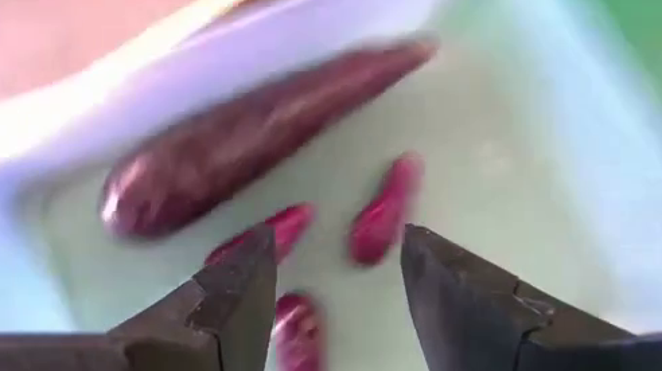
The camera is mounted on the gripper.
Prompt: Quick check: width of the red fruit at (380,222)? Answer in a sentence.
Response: The red fruit at (380,222) measures 0.7 inches across.

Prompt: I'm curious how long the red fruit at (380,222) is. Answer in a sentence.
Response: The maximum extent of the red fruit at (380,222) is roughly 2.3 inches.

